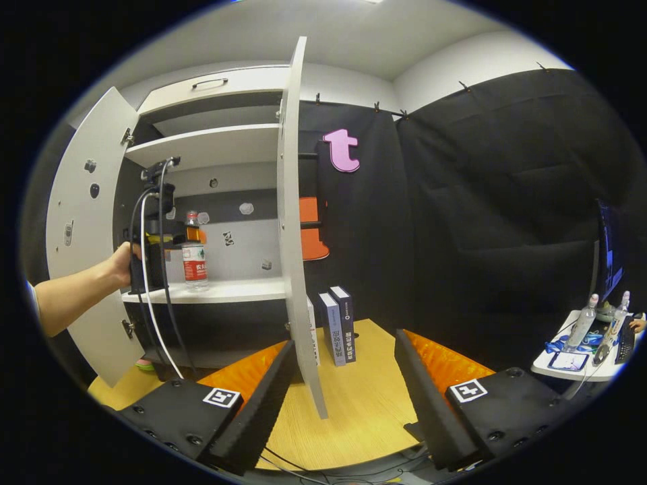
Seen from the camera, the point at column 213, row 116 lies at a depth of 538 millimeters.
The estimated depth of the point at column 337, row 296 from the camera is 679 millimeters.
The direct distance between the point at column 228, row 164 and the point at column 337, row 296 works out to 683 millimeters.
As for the point at column 228, row 164 and the point at column 311, row 256, the farther away is the point at column 311, row 256.
The camera is separated from the point at column 485, row 285 by 758 millimeters.
In this image, the depth of the point at column 308, row 180 is roughly 996 millimeters.
